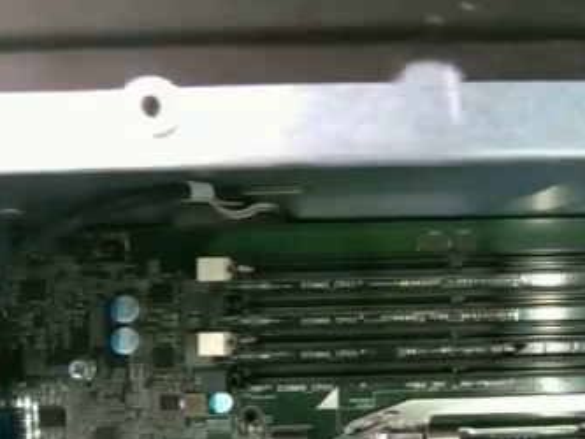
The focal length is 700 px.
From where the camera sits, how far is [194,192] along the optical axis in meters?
0.164

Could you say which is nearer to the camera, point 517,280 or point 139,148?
point 139,148

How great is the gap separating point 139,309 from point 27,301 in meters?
0.036

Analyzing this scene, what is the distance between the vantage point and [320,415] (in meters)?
0.204

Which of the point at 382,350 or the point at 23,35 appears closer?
the point at 23,35

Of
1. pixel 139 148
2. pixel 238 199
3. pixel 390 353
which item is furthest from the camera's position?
pixel 390 353

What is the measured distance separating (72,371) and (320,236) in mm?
83

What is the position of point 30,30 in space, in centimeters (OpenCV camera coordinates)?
(-2.1, -1.5, 5.8)

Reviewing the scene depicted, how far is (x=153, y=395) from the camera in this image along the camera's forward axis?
203 mm

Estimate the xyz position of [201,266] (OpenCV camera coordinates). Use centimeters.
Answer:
(-2.5, 1.3, 18.9)

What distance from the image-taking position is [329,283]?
206mm

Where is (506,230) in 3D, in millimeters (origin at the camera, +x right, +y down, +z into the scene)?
(64, 4, 209)

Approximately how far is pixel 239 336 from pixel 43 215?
6.9cm

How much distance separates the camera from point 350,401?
204 mm

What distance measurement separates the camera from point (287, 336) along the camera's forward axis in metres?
0.204

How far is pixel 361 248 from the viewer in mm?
208

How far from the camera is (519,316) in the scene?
0.676 ft

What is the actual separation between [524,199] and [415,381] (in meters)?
0.061

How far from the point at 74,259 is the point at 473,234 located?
0.391ft

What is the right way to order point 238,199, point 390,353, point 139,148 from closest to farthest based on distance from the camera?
point 139,148, point 238,199, point 390,353

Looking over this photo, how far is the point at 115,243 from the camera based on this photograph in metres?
0.208

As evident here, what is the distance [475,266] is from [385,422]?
5.4cm
